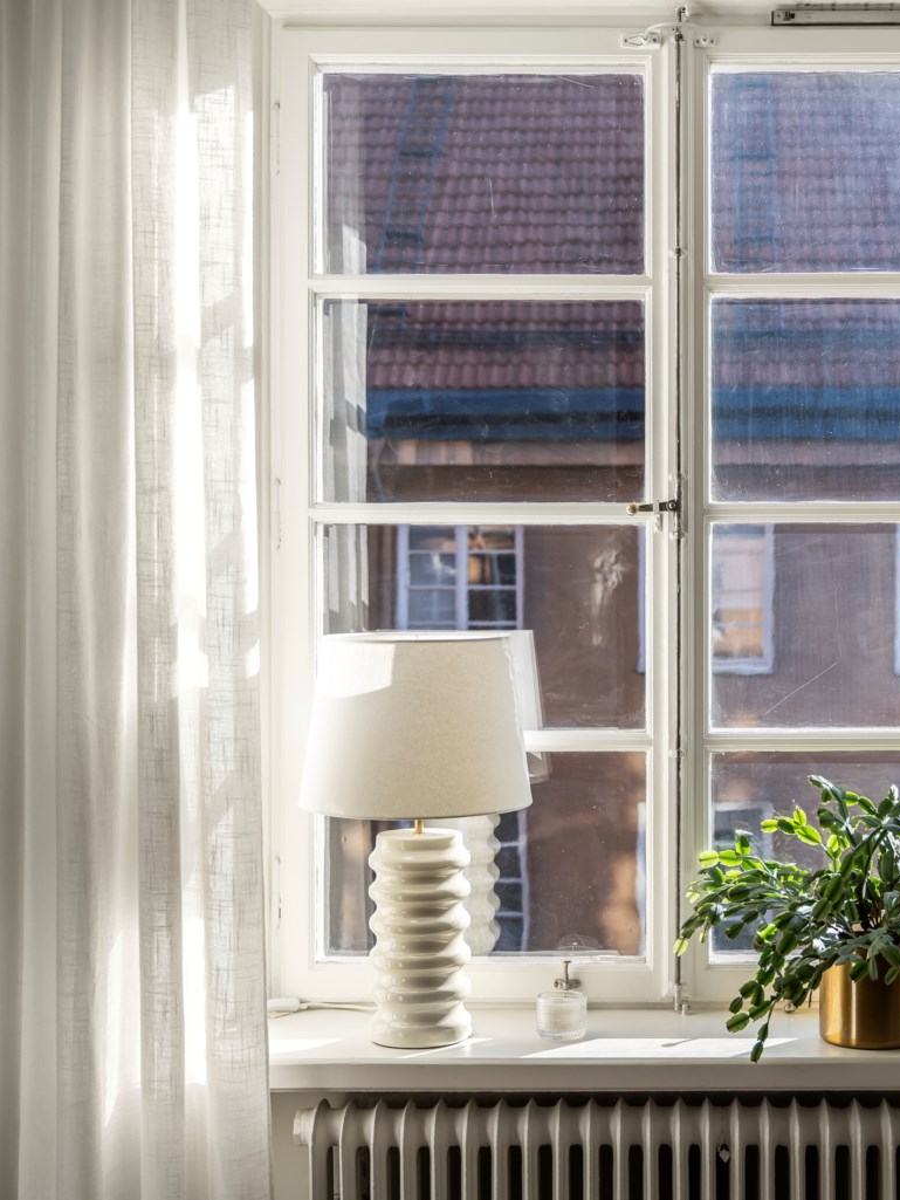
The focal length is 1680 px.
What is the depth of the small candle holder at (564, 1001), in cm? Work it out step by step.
Edge pixels: (563, 960), (563, 1043)
Real size ≈ 13.6 cm
Size in pixels = 1043 - 960 = 83 px
Depth = focal length · real size / size in pixels = 1680 · 13.6 / 83 = 275.3 cm
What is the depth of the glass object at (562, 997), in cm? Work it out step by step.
Edge pixels: (563, 960), (563, 1043)
Real size ≈ 13.6 cm
Size in pixels = 1043 - 960 = 83 px
Depth = focal length · real size / size in pixels = 1680 · 13.6 / 83 = 275.3 cm
